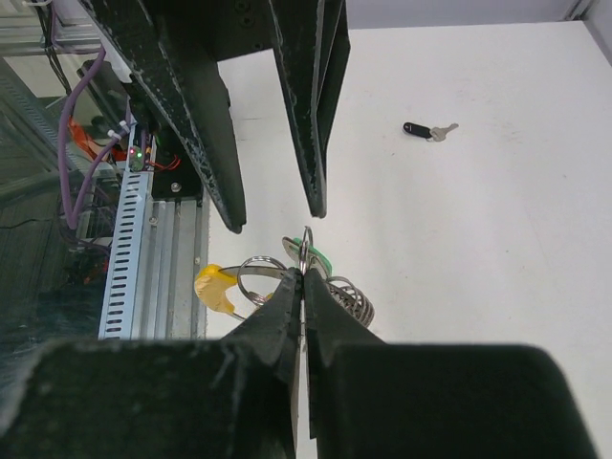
What's the depth of the surface at (407,163) in this frame?
(A) 12.9 centimetres (B) 6.2 centimetres (C) 55.6 centimetres (D) 26.7 centimetres
Answer: C
By what amount is the surface at (469,25) deeper than the surface at (545,275)?
(A) 22.5 centimetres (B) 5.0 centimetres (C) 8.2 centimetres (D) 13.6 centimetres
Answer: A
At what distance from the camera does the surface at (383,135) appear?
(A) 20.5 centimetres (B) 34.5 centimetres (C) 12.2 centimetres (D) 57.9 centimetres
Answer: D
Tell me the distance from the viewpoint to the surface at (180,134).
(A) 6.1 centimetres (B) 12.2 centimetres
Answer: B
Farther one, the surface at (297,84) or the surface at (413,407)?
(A) the surface at (297,84) (B) the surface at (413,407)
Answer: A
Between the surface at (297,84) and the surface at (383,135), how far is it?
(A) 82.6 centimetres (B) 49.4 centimetres (C) 29.5 centimetres (D) 17.6 centimetres
Answer: B
